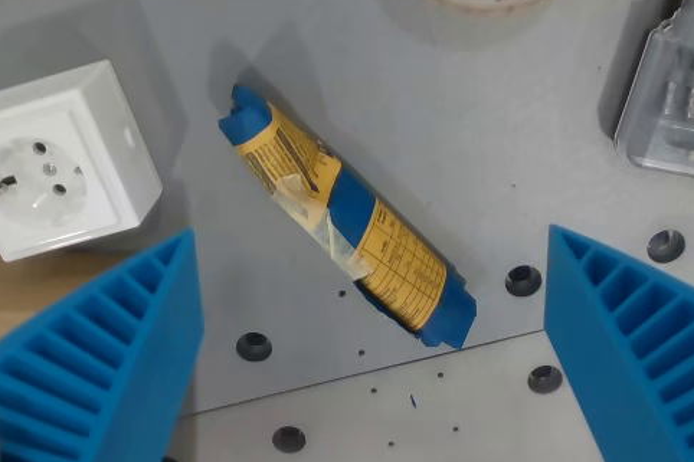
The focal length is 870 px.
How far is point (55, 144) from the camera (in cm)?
34.6
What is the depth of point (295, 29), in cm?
37.4
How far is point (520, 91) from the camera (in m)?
0.389
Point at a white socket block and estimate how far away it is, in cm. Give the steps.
Location: (51, 157)
Endpoints: (19, 85), (84, 241)
Size in the image = √((84 − 19)² + (241 − 85)²) = 169 px
Physical size ≈ 7.1 cm
Distance = focal length × physical size / size in the image = 870 × 7.1 / 169 = 36.6 cm
